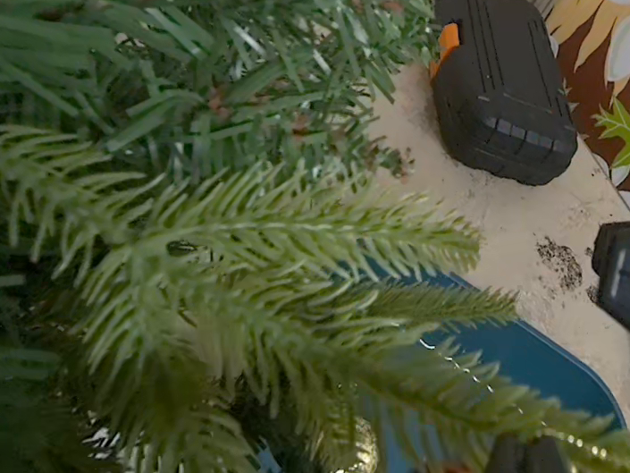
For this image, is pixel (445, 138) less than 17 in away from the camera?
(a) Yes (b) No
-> b
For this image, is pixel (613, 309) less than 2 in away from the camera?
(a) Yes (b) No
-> b
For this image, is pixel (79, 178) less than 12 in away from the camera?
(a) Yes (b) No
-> a
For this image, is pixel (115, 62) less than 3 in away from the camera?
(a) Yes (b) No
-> b
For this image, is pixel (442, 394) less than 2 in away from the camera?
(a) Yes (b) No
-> b
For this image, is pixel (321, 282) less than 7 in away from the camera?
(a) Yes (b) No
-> a
